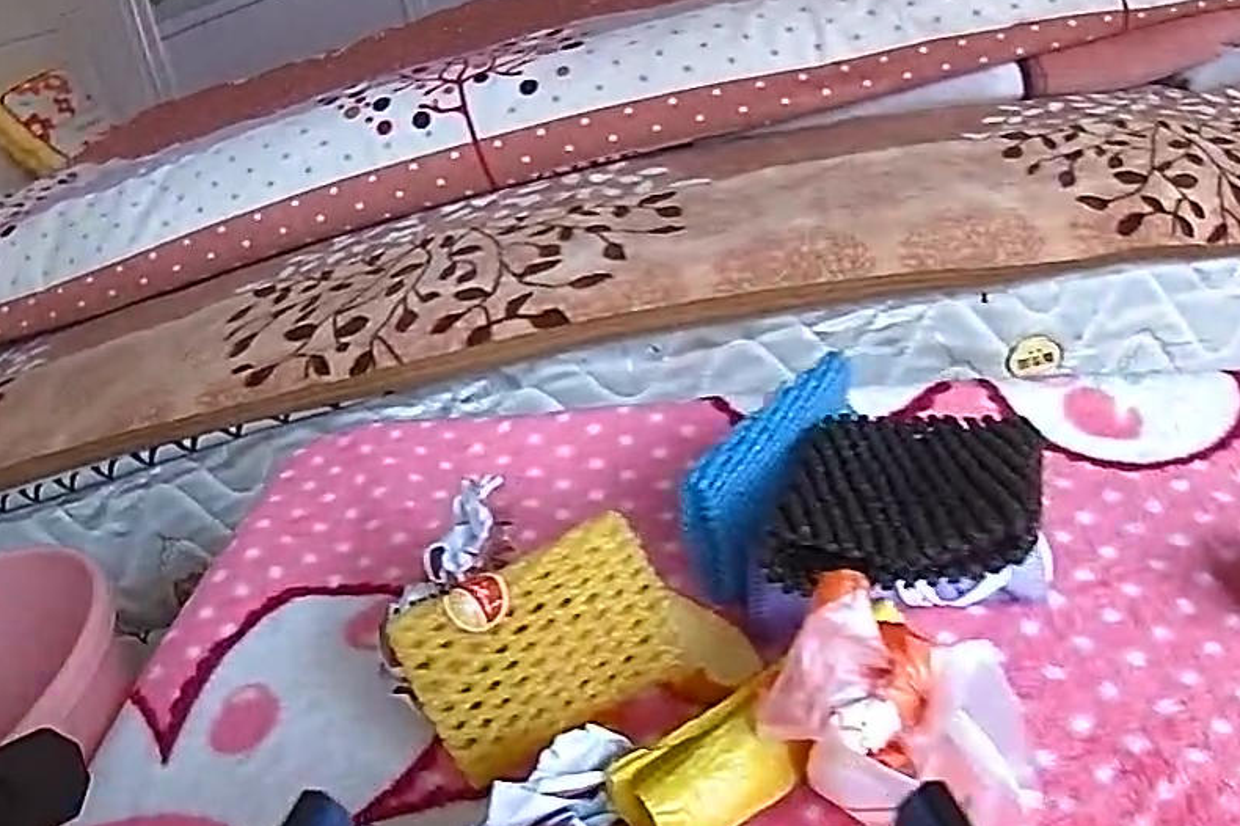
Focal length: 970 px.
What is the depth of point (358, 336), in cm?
64.9
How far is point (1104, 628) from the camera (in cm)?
28.5
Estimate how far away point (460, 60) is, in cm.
81.9
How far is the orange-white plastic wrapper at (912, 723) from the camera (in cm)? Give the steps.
True size ~ 5.0 cm
Opposite edges: (860, 822), (955, 643)
Size in the image = sqrt((955 - 860)**2 + (822 - 643)**2) = 203 px
Depth = focal length * true size / size in the image = 970 * 5.0 / 203 = 23.9 cm
